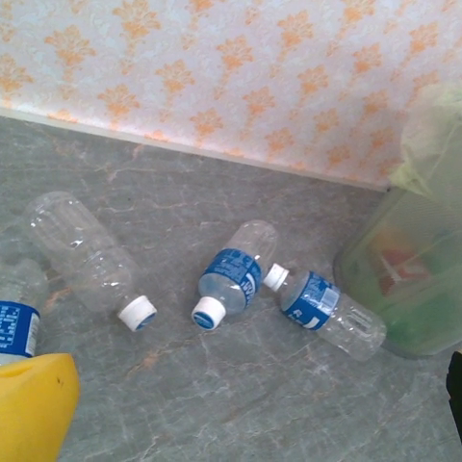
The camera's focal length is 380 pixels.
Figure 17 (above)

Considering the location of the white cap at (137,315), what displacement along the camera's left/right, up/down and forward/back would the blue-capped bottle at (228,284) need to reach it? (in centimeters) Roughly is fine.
Left by 8 centimeters, down by 2 centimeters, back by 5 centimeters

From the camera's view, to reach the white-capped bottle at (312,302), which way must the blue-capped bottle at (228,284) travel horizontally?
Right

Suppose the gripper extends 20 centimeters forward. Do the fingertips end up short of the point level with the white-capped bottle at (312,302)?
Yes

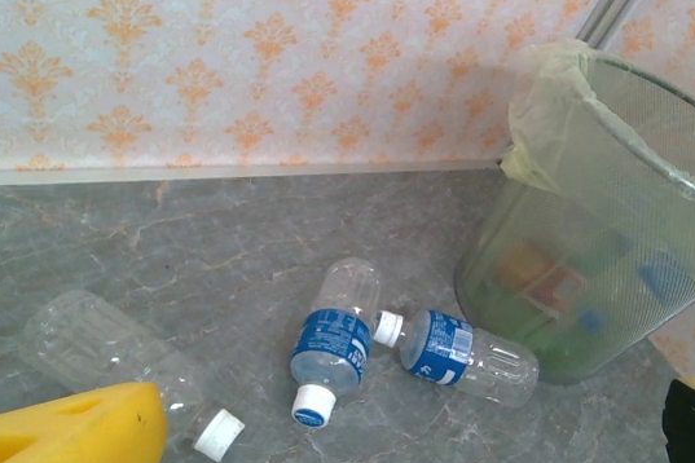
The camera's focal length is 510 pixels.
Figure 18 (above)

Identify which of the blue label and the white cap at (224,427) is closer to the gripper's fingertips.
The white cap

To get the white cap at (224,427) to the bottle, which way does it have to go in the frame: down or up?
Up

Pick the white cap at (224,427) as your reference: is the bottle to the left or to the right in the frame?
Left

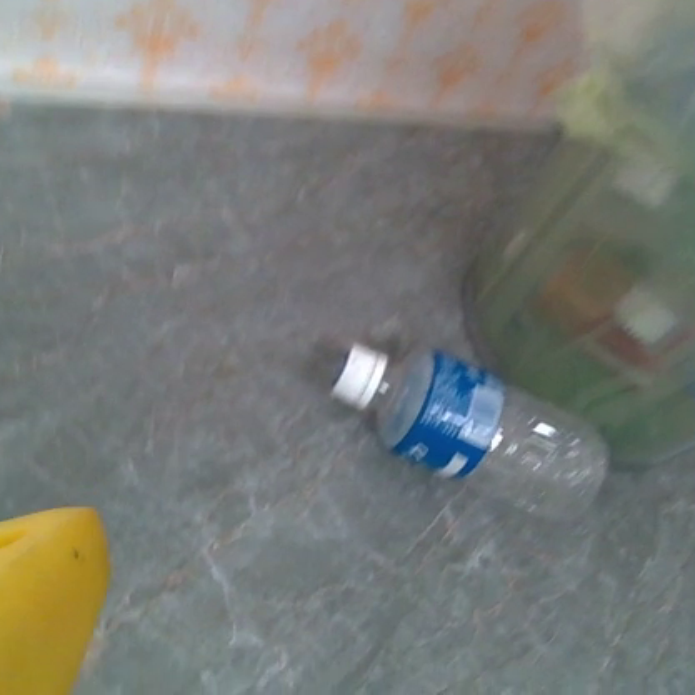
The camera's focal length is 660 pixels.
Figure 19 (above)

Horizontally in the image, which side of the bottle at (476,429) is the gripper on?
Left

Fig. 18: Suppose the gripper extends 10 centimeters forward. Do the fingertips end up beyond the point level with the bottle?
No

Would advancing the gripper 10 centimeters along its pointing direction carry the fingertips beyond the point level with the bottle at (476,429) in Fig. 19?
No

